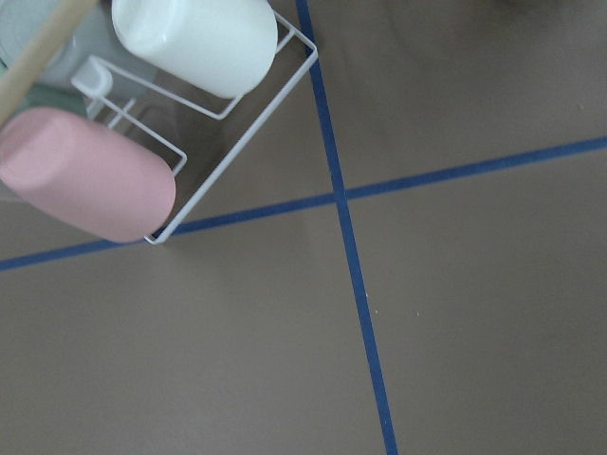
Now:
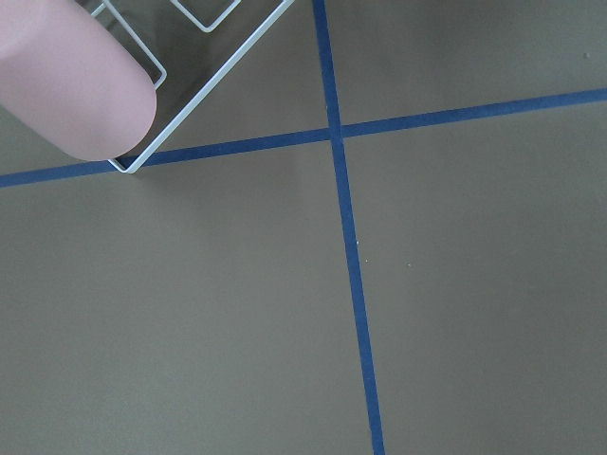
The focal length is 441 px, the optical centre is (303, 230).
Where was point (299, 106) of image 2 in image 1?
[305, 175]
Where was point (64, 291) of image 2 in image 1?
[109, 349]
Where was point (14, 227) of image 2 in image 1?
[65, 294]
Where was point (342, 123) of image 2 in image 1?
[346, 187]
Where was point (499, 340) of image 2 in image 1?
[511, 387]
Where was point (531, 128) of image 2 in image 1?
[529, 180]
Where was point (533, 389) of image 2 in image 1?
[549, 434]
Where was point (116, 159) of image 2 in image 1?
[146, 234]
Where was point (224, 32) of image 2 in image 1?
[236, 115]
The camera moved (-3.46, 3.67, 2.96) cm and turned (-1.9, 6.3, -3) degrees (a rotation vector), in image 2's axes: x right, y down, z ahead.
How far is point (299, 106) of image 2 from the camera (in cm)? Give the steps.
Match in image 1: (305, 175)
Lens distortion: small
With the camera's turn undone = (305, 175) rotated by (1.9, -6.3, 3) degrees = (260, 159)
Shift in y = 159 - 106 = 53 px
Pixels from centre = 159 - 230 = -71 px
Depth = (focal length · move down - pixels from centre · move ahead) / shift = (441 · 3.67 - (-71) · 2.96) / 53 = (1618.47 - (-210.16)) / 53 = 1828.63 / 53 = 34.5 cm
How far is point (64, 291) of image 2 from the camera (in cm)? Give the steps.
Match in image 1: (109, 349)
Lens distortion: small
With the camera's turn undone = (109, 349) rotated by (1.9, -6.3, 3) degrees = (44, 328)
Shift in y = 328 - 291 = 37 px
Pixels from centre = 328 - 230 = 98 px
Depth = (focal length · move down - pixels from centre · move ahead) / shift = (441 · 3.67 - 98 · 2.96) / 37 = (1618.47 - 290.08) / 37 = 1328.39 / 37 = 35.9 cm
